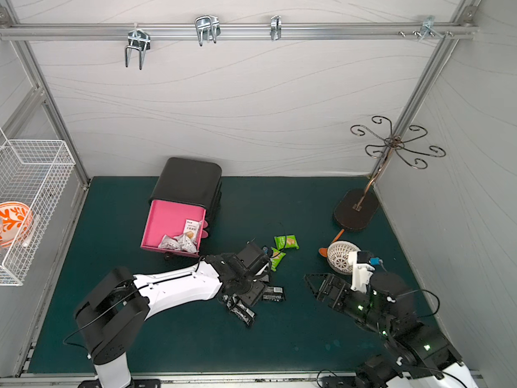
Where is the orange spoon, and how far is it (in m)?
(323, 252), 1.006 m
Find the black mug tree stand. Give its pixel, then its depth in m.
(357, 210), 1.123 m
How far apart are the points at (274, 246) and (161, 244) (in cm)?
38.5
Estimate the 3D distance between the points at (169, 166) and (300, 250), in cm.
52.4
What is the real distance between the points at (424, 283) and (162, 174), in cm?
93.9
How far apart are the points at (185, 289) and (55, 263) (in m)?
0.721
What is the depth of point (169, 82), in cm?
96.7
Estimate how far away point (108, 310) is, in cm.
45.3
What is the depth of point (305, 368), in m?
0.797
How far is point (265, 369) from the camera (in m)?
0.793
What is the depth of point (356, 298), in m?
0.636
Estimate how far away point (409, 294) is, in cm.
53.0
